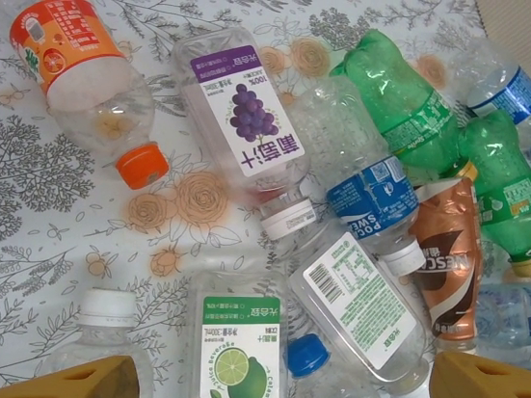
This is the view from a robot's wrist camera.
If this photo were rotated 90 degrees counterclockwise, would the lime-labelled bottle located at (513, 206) end up nearer the bottom or top? top
Would the lime-labelled bottle located at (513, 206) have to shift right in the image to move horizontally toward the orange cap located at (142, 166)? no
From the viewpoint of someone facing the lens, which side is the grape-label bottle located at (247, 132) on when compared to the orange cap located at (142, 166), left or right? left
